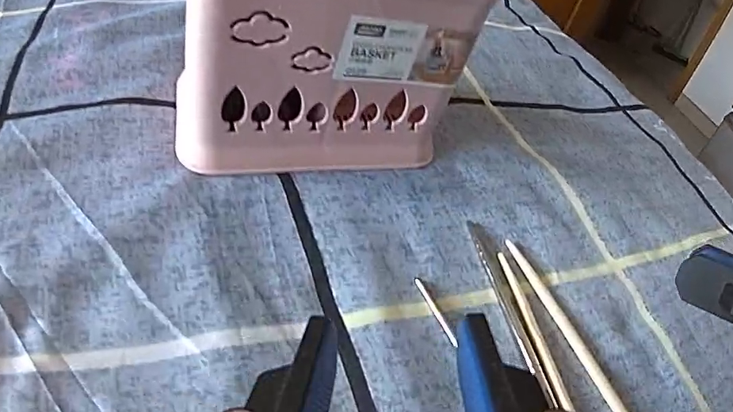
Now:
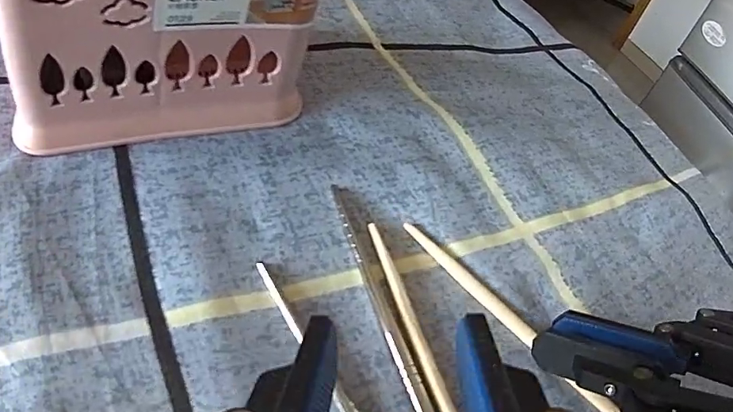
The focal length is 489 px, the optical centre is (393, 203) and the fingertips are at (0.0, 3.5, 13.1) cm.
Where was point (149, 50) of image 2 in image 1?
[325, 94]
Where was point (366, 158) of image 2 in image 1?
[492, 199]
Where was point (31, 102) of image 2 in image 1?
[207, 127]
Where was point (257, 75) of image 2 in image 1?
[407, 124]
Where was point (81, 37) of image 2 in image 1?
[267, 76]
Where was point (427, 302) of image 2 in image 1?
[546, 317]
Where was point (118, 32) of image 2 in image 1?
[302, 76]
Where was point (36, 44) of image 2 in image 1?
[226, 77]
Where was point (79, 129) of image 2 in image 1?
[248, 155]
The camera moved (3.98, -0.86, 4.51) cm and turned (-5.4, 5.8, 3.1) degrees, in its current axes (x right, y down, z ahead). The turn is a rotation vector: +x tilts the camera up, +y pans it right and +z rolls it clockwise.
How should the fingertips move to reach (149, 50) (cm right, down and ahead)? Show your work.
In image 1: (325, 94)
Lens distortion: too large to triangulate
Depth by eye: about 17.2 cm
Right of the camera: about -9.8 cm
Down from the camera: about -6.2 cm
From the fingertips = (right, down, depth) - fingertips = (-9.8, -6.2, 17.2) - (0.0, 3.5, 13.1) = (-9.8, -9.7, 4.1) cm
If I closed now, would that point be between the fingertips? no
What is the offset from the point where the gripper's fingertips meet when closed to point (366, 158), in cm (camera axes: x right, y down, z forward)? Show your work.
In image 1: (492, 199)
Lens distortion: small
Without the rotation = (492, 199) rotated by (5.4, -5.8, -3.1) degrees = (440, 149)
Shift in x = 440 - 366 = 74 px
Pixels from centre = 440 - 393 = 47 px
Depth = (focal length * move right - pixels from centre * move ahead) / shift = (489 * 3.98 - 47 * 4.51) / 74 = (1946.22 - 211.97) / 74 = 1734.25 / 74 = 23.4 cm
Right of the camera = (x - centre x) * depth / focal length = (366 - 393) * 23.4 / 489 = -1.3 cm
Down from the camera = (y - centre y) * depth / focal length = (158 - 203) * 23.4 / 489 = -2.2 cm
From the fingertips = (right, down, depth) - fingertips = (-1.3, -2.2, 23.4) - (0.0, 3.5, 13.1) = (-1.3, -5.7, 10.3) cm
If I closed now, would that point be between the fingertips? no
